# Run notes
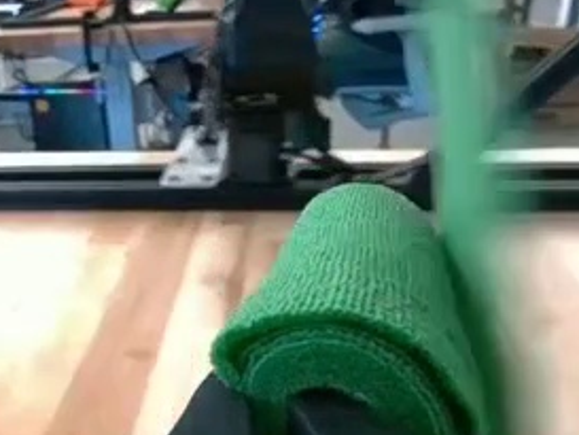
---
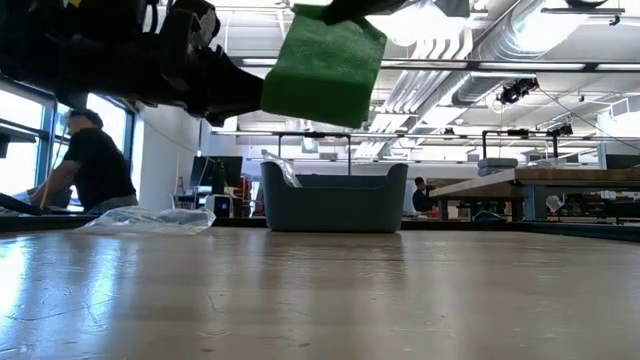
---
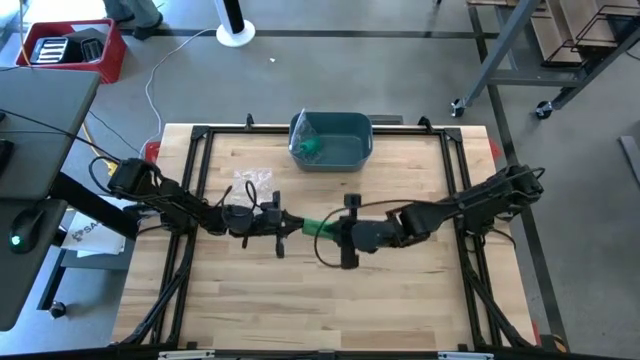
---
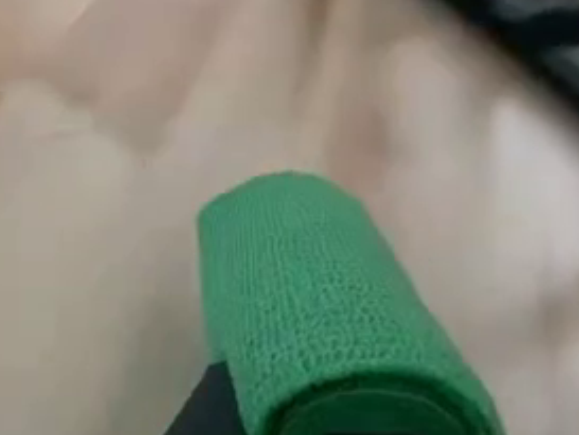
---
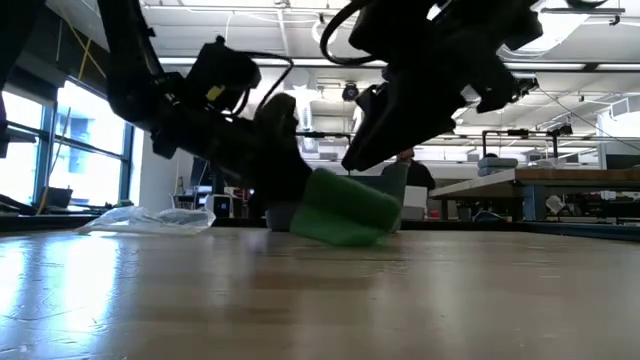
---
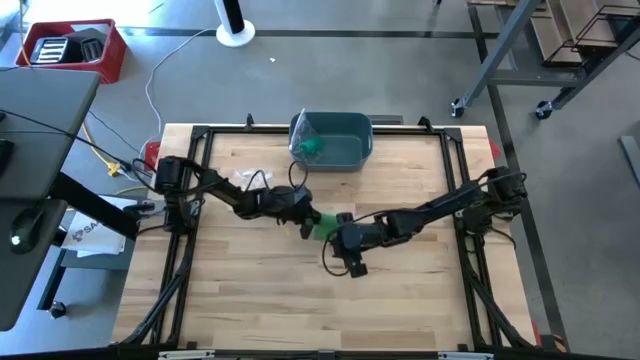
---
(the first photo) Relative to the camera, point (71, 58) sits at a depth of 80.0 inches.
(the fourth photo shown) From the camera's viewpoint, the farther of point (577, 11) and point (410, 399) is point (577, 11).
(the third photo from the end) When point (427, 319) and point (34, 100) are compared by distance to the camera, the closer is point (427, 319).
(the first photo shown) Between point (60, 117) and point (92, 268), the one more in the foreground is point (92, 268).
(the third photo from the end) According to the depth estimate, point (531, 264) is 12.8 inches from the camera.
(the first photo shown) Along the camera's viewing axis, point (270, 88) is 22.2 inches out.
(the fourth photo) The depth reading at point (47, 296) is 5.9 inches.
